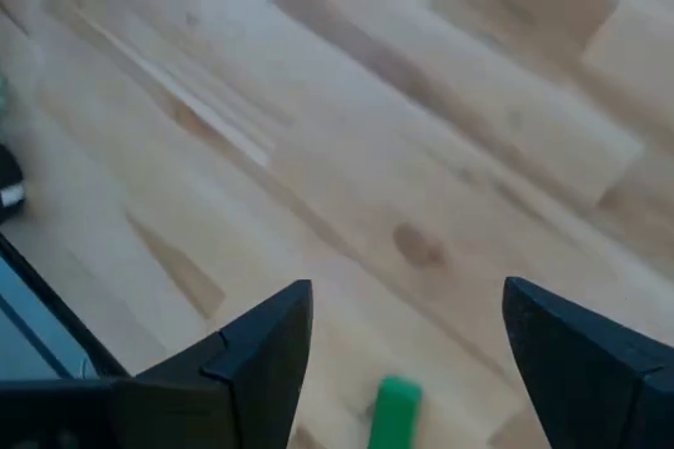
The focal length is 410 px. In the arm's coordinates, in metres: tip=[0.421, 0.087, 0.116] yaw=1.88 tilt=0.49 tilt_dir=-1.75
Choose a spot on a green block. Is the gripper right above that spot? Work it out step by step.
Green block: pixel (392, 423)
Spot straight below the gripper: (488, 233)
Gap right in the picture ≈ -0.048 m
Gap up in the picture ≈ -0.116 m
Picture right, in the arm's axes = (cos(yaw), sin(yaw)) = (cos(1.88), sin(1.88)) = (-0.304, 0.953)
Picture up, in the arm's axes = (-sin(yaw), cos(yaw)) = (-0.953, -0.304)
Move = gap right × picture right + gap up × picture up = -0.048 × (-0.304, 0.953) + (-0.116) × (-0.953, -0.304) = (0.125, -0.010) m
Target = tip + move = (0.421, 0.087) + (0.125, -0.010) = (0.546, 0.077) m
Length of the move = √(0.125² + (-0.010)²) = 0.125 m
Lined up (within 0.02 m)? 0.125 ≥ 0.02, so no
